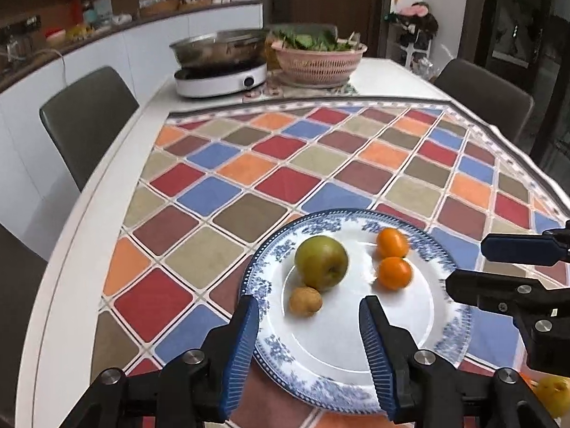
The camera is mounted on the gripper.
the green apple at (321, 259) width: 44 millimetres
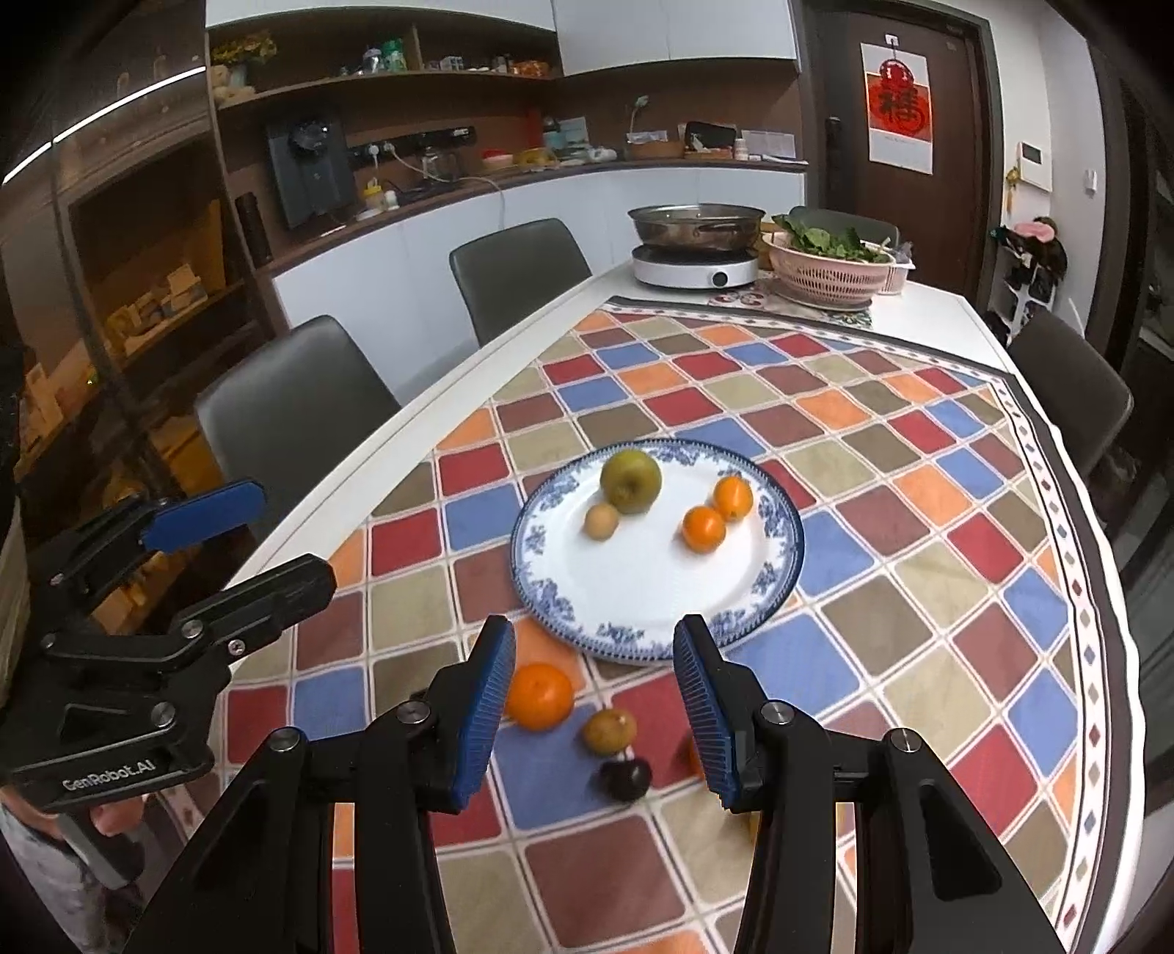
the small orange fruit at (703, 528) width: 32 millimetres
